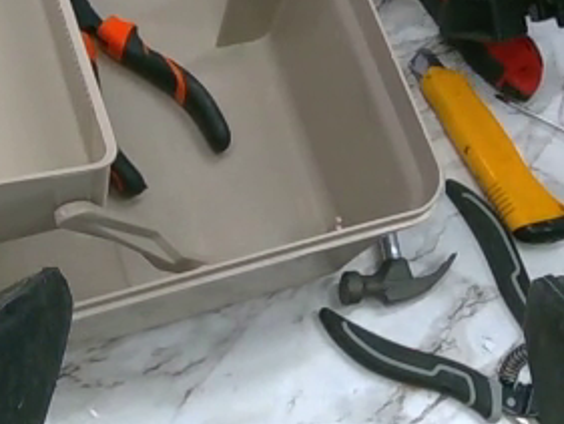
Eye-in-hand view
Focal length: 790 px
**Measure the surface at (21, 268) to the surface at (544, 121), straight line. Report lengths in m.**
0.317 meters.

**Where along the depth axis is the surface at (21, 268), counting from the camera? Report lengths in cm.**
38.7 centimeters.

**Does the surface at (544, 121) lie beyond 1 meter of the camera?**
No.

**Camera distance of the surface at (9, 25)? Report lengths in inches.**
10.8 inches.

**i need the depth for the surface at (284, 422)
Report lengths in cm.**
38.2 centimeters.

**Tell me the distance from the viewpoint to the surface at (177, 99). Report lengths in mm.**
428 millimeters.

